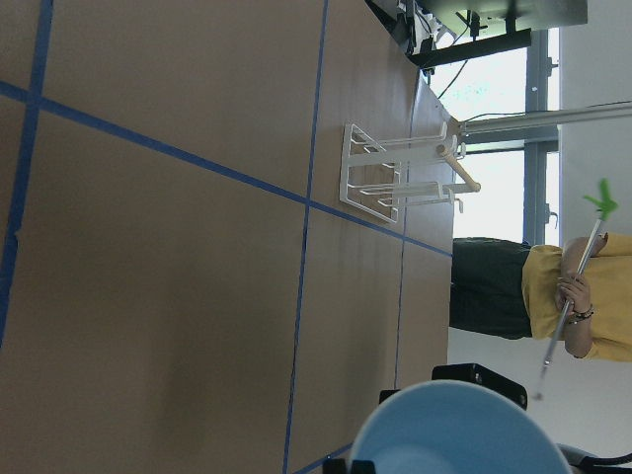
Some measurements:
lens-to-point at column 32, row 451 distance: 0.352 meters
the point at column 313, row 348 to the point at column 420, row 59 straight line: 0.844 meters
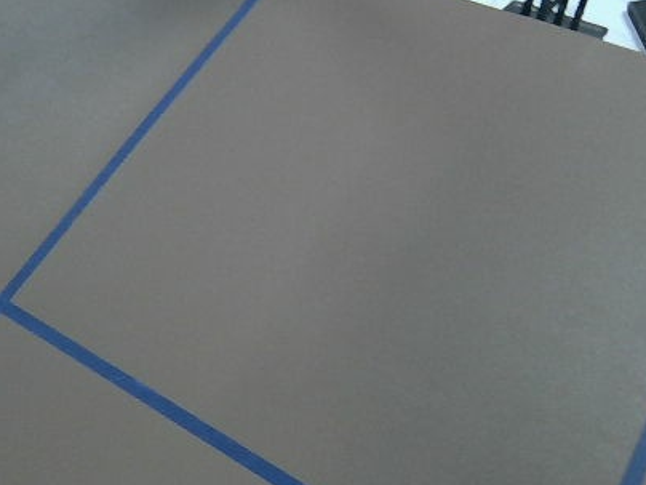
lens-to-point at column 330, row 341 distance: 0.463 meters
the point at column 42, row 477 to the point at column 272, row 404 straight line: 0.145 meters
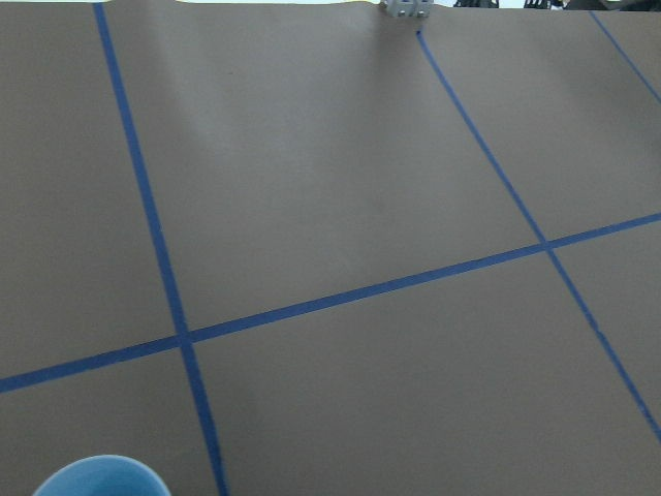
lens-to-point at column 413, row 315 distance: 0.442 meters
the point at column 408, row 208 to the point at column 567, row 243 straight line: 0.188 meters
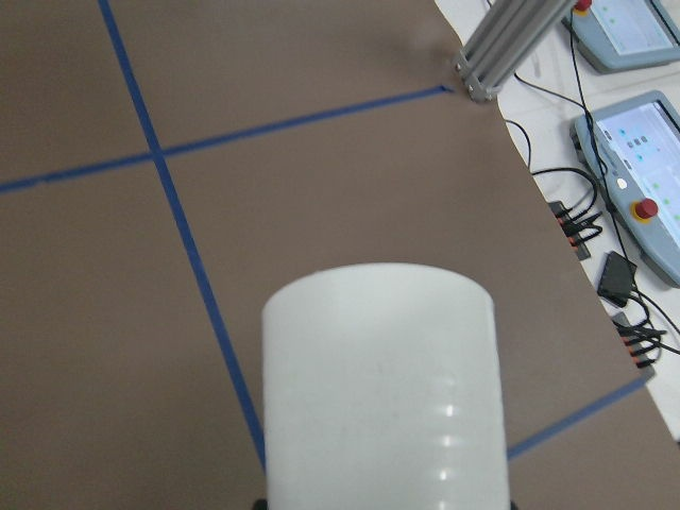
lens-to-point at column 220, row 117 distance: 0.507 meters
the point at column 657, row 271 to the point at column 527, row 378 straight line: 0.353 meters
